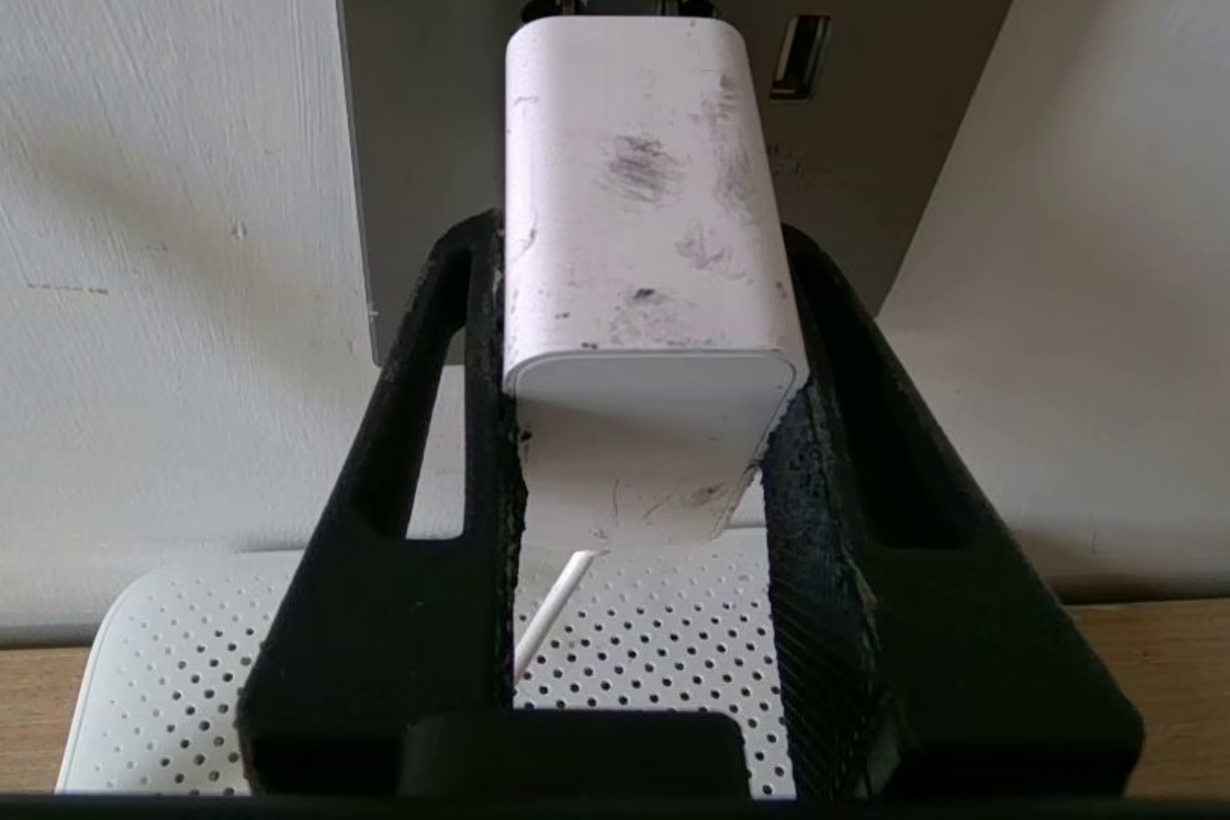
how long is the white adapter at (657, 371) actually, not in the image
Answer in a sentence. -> That's around 6.6 cm.
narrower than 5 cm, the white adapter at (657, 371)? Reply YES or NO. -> YES
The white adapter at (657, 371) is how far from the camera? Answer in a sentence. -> I'd estimate 9.7 cm.
